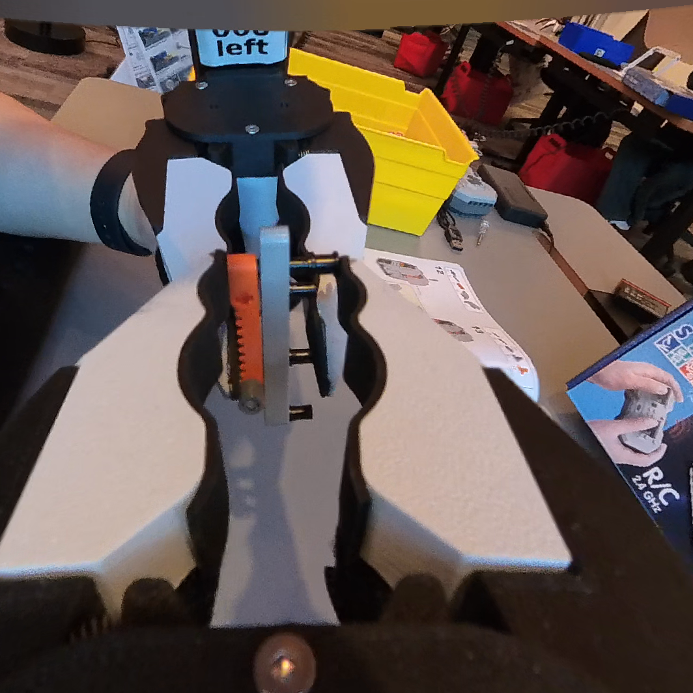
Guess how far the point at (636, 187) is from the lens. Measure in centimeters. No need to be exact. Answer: Seen from the camera, the point at (636, 187) lies at a depth of 258 cm.
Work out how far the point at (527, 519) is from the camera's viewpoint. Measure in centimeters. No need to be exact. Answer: The point at (527, 519) appears at a camera distance of 7 cm.
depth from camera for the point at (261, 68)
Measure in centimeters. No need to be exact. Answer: Looking through the camera, the point at (261, 68) is about 23 cm away.
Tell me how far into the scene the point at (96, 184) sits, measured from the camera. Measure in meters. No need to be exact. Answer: The point at (96, 184) appears at a camera distance of 0.30 m.
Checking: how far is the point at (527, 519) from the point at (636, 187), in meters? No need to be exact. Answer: The segment joining the point at (527, 519) and the point at (636, 187) has a length of 2.94 m.
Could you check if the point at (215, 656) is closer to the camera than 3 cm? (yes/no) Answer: no
